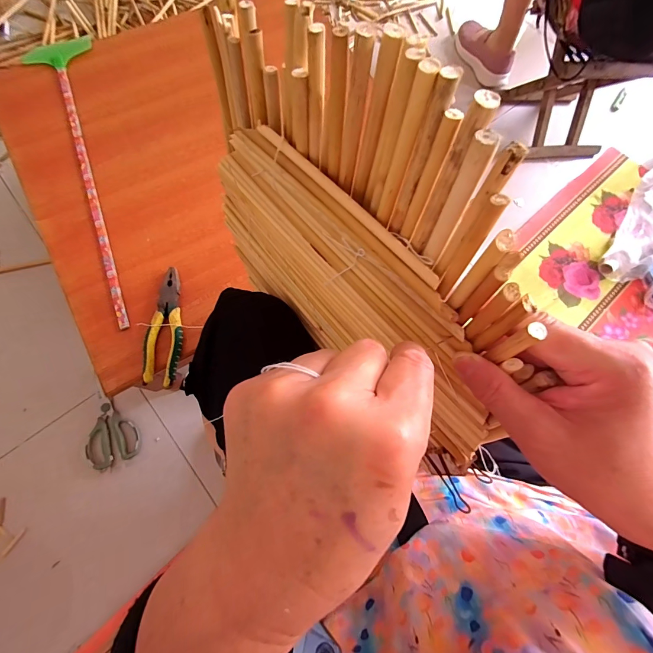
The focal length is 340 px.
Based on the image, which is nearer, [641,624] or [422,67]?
[422,67]

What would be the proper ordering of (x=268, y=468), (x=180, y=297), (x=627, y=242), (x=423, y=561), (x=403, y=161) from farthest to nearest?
(x=627, y=242) > (x=180, y=297) > (x=423, y=561) > (x=403, y=161) > (x=268, y=468)

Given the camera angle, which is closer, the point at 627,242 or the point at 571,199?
the point at 627,242

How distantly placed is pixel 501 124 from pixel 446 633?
118.0cm

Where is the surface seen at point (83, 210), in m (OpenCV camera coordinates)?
(-0.428, -0.204, 0.592)

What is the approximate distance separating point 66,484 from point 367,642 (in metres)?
0.83

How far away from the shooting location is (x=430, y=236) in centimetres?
17.5

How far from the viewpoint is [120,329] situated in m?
0.53

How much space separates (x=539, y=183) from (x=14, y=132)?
120.0 cm

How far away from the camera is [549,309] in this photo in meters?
0.84

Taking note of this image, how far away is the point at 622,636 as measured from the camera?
0.17 metres

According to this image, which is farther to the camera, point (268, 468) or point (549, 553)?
point (549, 553)

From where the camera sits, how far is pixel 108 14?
100.6 cm

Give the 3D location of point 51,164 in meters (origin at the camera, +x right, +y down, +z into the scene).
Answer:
(-0.493, -0.290, 0.604)

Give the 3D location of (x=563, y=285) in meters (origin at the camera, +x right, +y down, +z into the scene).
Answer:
(0.590, -0.101, 0.838)

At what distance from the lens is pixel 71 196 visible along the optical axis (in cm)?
59.6

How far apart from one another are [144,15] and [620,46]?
1255mm

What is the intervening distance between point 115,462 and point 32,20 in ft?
4.34

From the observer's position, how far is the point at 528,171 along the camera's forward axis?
3.129 ft

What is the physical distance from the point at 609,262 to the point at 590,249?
0.07 meters

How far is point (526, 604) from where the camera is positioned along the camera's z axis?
8.05 inches

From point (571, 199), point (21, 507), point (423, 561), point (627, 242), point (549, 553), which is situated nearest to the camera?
point (549, 553)

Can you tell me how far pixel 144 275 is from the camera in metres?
0.56
